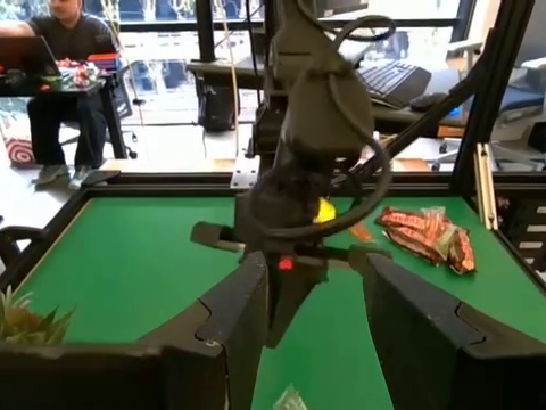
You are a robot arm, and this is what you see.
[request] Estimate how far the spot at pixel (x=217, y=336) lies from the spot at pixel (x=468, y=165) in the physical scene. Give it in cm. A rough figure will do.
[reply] approximately 71 centimeters
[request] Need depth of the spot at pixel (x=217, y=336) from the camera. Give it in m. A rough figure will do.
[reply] approximately 0.06 meters
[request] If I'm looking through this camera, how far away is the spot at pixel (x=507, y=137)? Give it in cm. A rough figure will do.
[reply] approximately 252 centimeters
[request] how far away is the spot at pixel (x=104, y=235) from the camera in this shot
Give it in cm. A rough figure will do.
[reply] approximately 60 centimeters
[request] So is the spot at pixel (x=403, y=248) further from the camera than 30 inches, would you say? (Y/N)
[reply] N
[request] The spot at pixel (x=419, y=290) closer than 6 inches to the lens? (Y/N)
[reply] Y
